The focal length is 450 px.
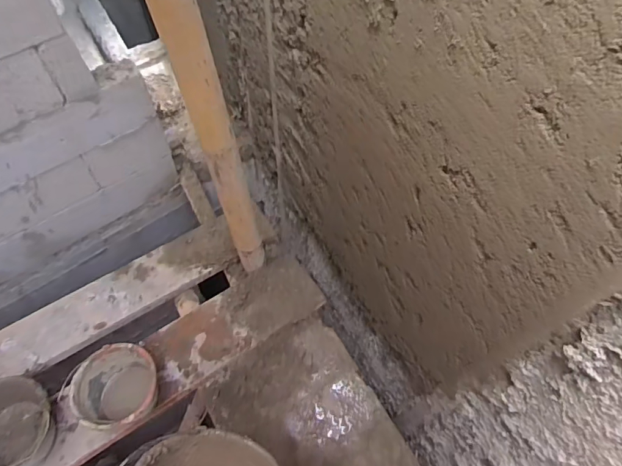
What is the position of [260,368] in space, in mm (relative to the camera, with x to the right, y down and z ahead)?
(-164, 436, 1456)

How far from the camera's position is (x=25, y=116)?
1294 mm

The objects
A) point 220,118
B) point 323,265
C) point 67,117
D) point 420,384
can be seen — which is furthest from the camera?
point 323,265

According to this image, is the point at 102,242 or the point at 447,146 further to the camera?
the point at 102,242

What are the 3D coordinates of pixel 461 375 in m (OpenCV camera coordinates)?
(0.390, 0.371, 1.198)

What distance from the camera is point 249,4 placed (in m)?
1.326

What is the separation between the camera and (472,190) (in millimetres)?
838

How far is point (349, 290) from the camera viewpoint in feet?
5.752

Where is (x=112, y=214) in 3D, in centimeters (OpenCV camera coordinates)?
(-78.9, -7.4, 177.4)

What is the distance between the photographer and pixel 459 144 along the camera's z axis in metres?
0.810

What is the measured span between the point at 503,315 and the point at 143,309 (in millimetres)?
1138

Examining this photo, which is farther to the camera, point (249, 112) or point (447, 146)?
point (249, 112)

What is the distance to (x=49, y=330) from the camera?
142.6cm

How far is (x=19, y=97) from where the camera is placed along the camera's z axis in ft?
4.084

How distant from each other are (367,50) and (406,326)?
2.700ft

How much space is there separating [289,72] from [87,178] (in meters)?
0.821

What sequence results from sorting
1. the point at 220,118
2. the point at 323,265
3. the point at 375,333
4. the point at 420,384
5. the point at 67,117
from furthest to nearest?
the point at 323,265 > the point at 375,333 > the point at 420,384 > the point at 67,117 > the point at 220,118

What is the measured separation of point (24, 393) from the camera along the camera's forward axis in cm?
126.1

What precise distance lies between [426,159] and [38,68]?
1.075 metres

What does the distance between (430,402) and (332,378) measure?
34.1 cm

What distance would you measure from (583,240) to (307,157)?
0.946 metres

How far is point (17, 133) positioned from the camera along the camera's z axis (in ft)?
4.264

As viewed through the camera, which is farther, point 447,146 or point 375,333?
point 375,333
